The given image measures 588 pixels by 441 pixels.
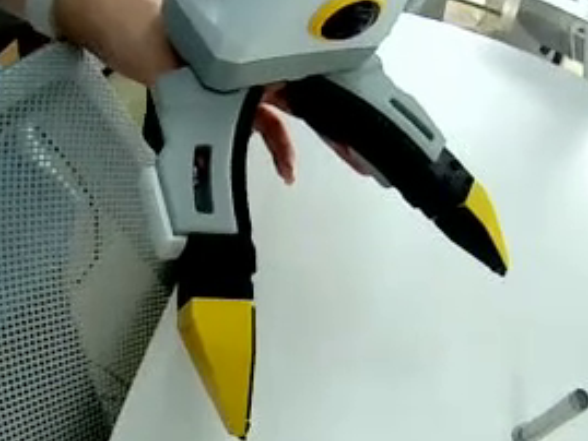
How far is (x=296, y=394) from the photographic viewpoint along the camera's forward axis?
23.1 centimetres

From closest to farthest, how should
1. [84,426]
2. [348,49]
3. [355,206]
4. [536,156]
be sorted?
[348,49] → [84,426] → [355,206] → [536,156]

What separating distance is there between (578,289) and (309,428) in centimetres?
24.0

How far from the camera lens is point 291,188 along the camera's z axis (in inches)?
13.51

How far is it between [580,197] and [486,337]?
228 mm

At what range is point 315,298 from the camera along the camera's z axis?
0.275m

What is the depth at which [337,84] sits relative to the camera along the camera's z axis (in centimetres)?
20.0

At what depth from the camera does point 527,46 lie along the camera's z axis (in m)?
2.643

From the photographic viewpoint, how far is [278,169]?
0.824ft

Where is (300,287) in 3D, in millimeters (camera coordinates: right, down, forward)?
(4, 40, 280)

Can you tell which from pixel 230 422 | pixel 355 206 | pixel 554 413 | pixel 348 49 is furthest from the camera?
pixel 355 206

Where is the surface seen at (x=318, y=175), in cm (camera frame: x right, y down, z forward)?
(1.8, -3.5, 35.6)

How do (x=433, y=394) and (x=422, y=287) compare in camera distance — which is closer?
(x=433, y=394)

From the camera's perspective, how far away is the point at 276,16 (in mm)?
135

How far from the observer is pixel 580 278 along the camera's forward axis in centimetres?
31.9

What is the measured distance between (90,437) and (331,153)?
27.6 centimetres

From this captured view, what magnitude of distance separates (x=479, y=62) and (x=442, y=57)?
0.061 metres

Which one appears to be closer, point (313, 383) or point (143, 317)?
point (313, 383)

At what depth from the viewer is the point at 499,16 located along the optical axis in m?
3.251

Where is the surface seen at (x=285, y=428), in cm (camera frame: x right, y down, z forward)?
(-0.3, 10.4, 21.6)

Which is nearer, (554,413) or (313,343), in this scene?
(554,413)

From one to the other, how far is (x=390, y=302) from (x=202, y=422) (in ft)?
0.442
